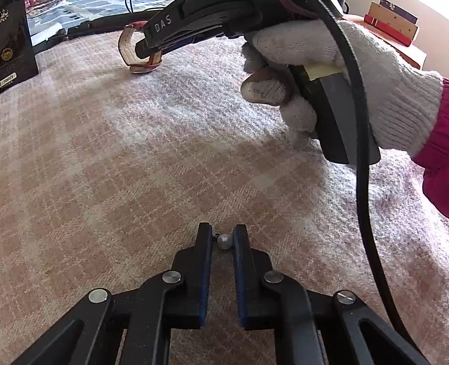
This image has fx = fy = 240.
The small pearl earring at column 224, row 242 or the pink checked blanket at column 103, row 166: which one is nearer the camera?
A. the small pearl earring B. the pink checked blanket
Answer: A
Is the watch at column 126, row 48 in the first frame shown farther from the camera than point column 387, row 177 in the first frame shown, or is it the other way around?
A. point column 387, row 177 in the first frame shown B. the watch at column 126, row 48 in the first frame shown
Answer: B
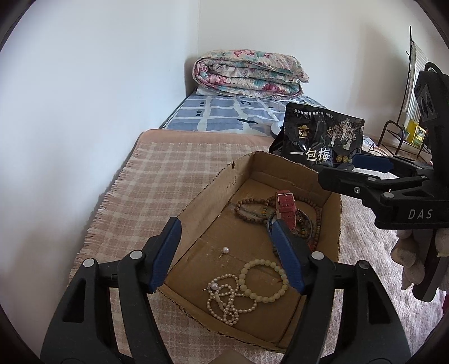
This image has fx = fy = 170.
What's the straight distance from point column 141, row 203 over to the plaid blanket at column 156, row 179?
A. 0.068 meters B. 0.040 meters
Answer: A
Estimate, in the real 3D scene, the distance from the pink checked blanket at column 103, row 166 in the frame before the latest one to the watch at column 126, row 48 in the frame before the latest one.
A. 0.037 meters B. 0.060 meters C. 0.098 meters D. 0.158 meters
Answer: D
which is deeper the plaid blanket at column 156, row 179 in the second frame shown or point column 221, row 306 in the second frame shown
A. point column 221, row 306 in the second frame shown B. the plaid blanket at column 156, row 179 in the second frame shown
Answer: B
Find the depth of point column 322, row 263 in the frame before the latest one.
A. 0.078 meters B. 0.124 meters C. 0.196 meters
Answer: B
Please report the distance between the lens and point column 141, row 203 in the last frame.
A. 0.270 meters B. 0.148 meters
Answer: A
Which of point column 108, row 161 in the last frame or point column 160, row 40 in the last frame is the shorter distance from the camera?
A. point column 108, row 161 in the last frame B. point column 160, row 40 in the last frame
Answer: A
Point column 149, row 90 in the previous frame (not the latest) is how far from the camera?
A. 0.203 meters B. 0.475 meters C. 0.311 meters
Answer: A
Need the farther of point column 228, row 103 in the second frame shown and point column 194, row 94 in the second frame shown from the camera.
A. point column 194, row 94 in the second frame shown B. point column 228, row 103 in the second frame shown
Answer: A
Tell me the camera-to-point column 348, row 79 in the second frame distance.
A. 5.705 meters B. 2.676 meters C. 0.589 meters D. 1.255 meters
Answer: D
